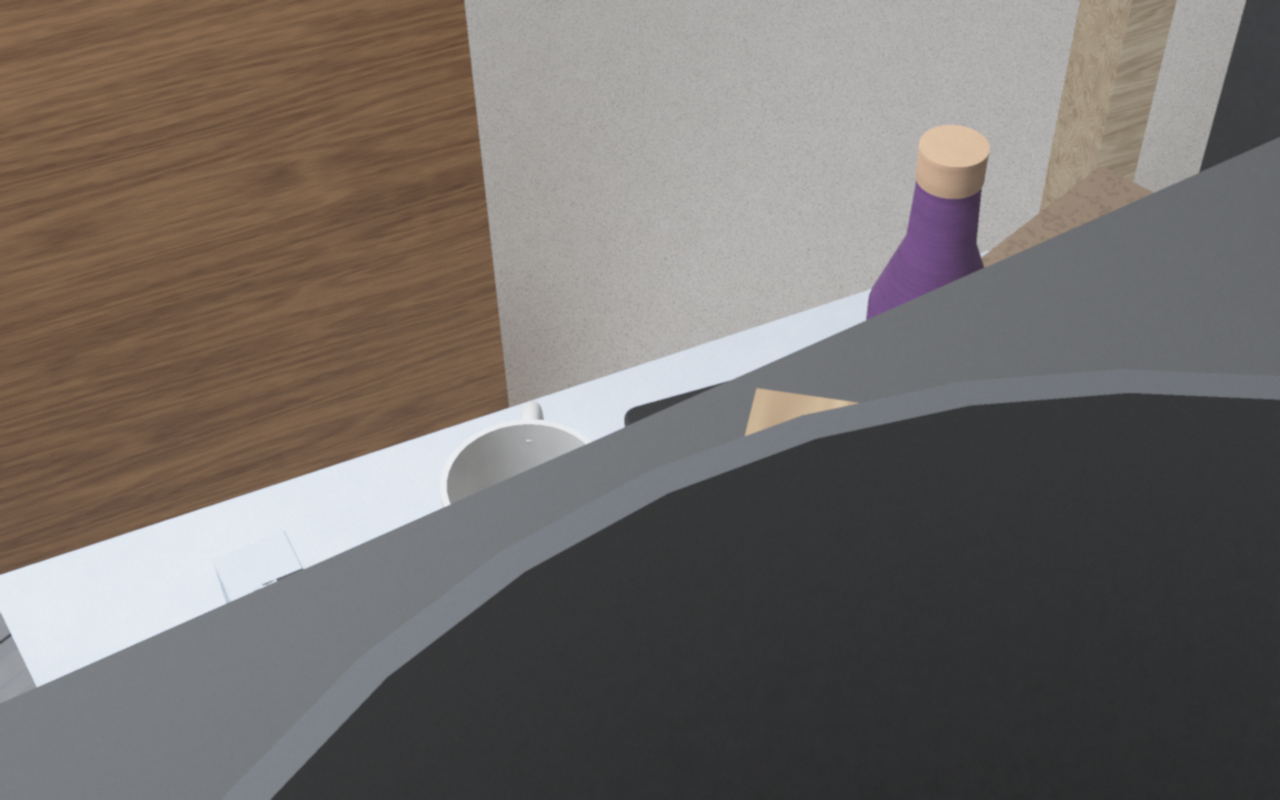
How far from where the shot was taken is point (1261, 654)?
0.170 meters

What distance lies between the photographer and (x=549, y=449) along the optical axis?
32.43 inches

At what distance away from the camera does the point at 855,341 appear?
0.953ft

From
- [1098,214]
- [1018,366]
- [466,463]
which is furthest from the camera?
[1098,214]

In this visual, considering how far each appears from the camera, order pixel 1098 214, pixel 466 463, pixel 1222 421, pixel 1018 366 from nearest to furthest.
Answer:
pixel 1222 421
pixel 1018 366
pixel 466 463
pixel 1098 214

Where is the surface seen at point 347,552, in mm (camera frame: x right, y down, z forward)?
(-46, 24, 259)

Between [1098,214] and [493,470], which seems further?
[1098,214]

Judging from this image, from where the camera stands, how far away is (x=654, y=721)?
16.1 cm

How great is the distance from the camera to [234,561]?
806mm

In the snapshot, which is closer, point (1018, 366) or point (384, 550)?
point (384, 550)

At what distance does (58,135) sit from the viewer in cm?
131.1

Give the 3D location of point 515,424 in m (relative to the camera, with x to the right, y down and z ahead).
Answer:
(-0.061, 0.012, 0.813)

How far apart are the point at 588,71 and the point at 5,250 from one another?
53.48 inches

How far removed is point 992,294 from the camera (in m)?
0.298

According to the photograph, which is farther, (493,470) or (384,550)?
(493,470)

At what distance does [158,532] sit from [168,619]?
5.9 centimetres

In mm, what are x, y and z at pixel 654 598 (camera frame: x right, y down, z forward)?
(1, 18, 149)

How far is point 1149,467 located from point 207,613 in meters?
0.151

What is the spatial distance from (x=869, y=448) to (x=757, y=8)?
2.637m

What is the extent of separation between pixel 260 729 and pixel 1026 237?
0.710 metres

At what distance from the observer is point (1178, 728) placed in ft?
0.594

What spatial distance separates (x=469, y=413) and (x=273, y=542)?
0.900 meters

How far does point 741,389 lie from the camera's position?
0.283 meters
